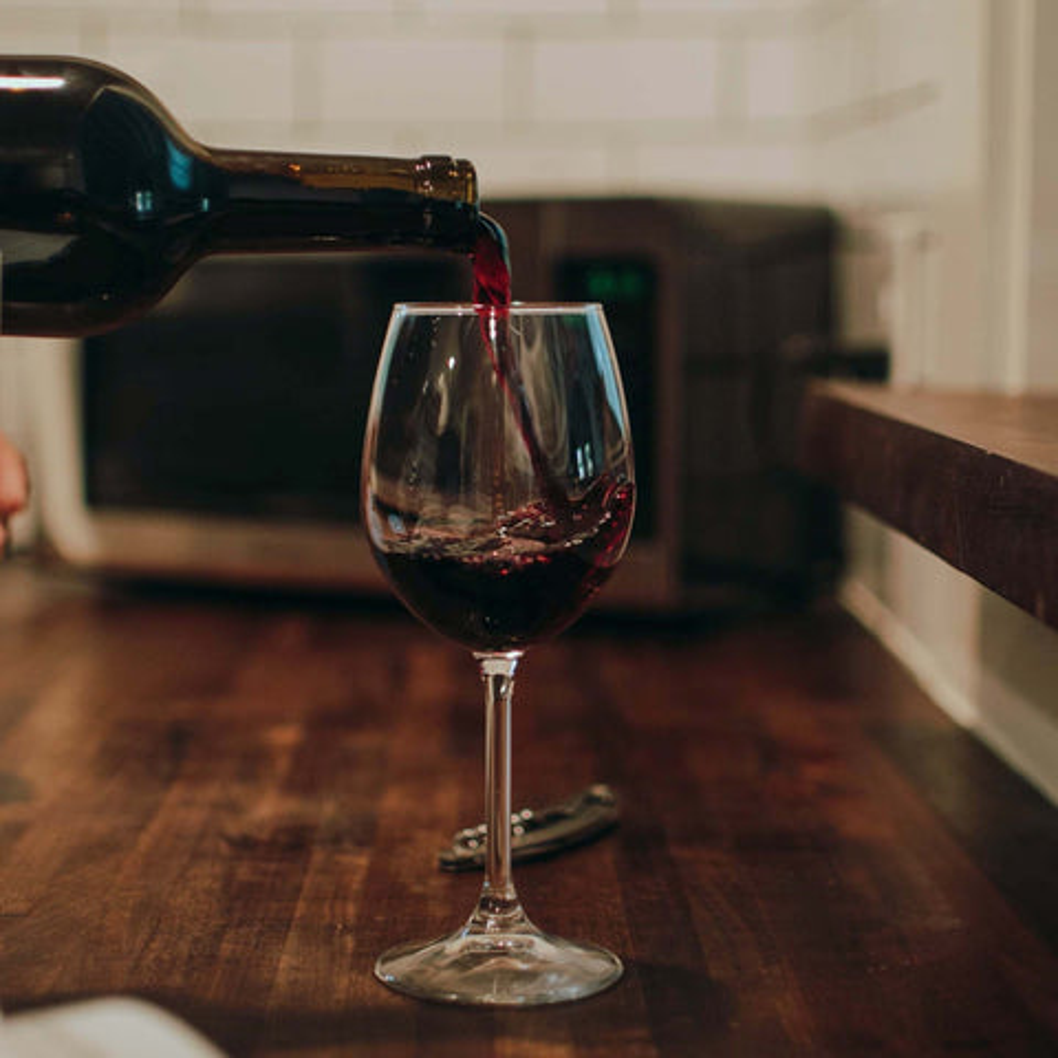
[INFO] range the wine glass at (501, 563) to the glass foot at (499, 968): 5.1 inches
[INFO] object length the glass foot: 3.0 inches
[INFO] distance between the microwave oven at (298, 384) and the glass stem at (497, 796): 31.9 inches
[INFO] the glass stem longest visible dimension: 3.4 inches
[INFO] bigger (the wine glass or the microwave oven): the microwave oven
[INFO] viewer distance to the glass stem: 34.5 inches
